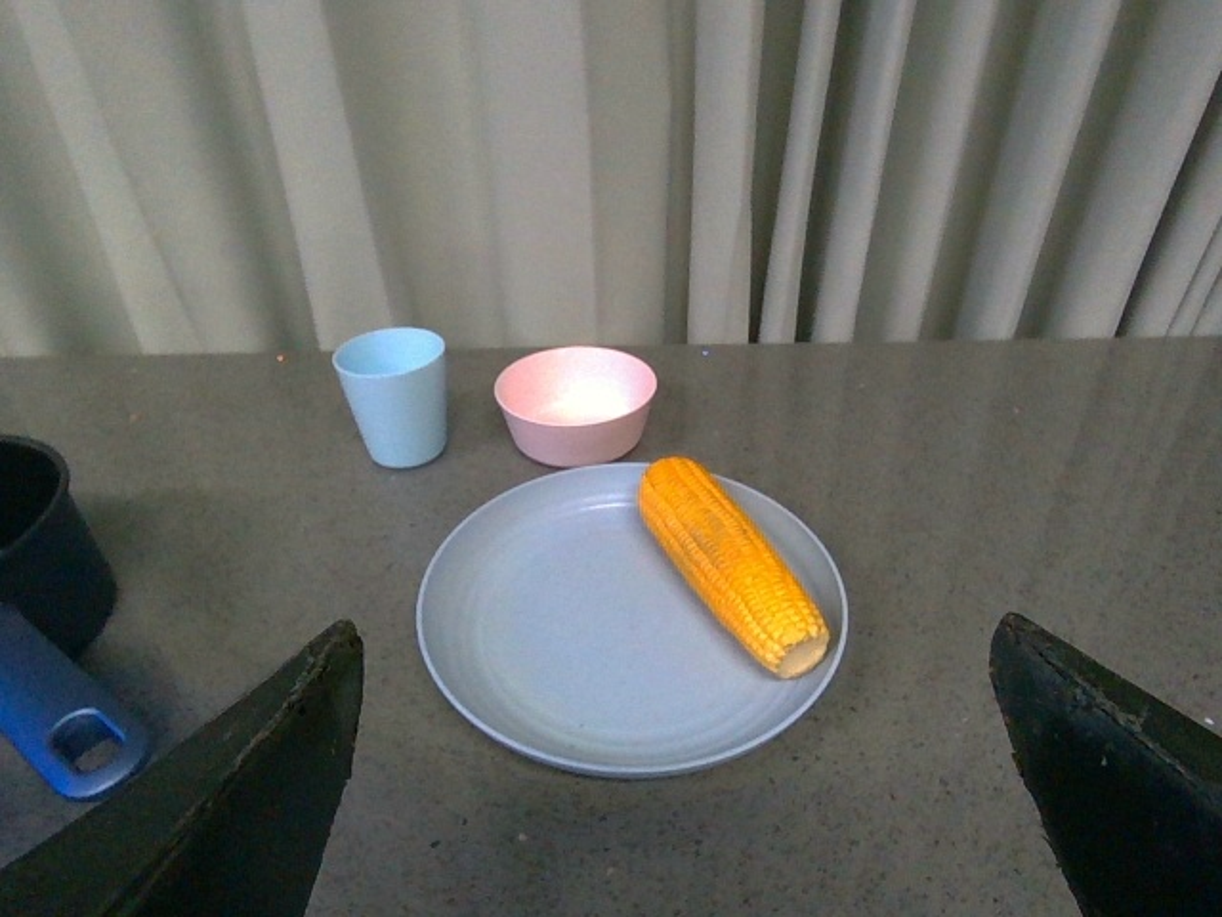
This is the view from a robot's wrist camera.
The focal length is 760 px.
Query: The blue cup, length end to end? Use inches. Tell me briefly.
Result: I'd say 4 inches.
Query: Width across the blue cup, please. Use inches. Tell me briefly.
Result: 3 inches
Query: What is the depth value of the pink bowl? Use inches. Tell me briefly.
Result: The camera is 24 inches from the pink bowl.
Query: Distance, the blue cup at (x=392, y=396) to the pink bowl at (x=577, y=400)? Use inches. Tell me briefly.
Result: I'd say 6 inches.
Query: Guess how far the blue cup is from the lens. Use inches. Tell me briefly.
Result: Looks like 20 inches.
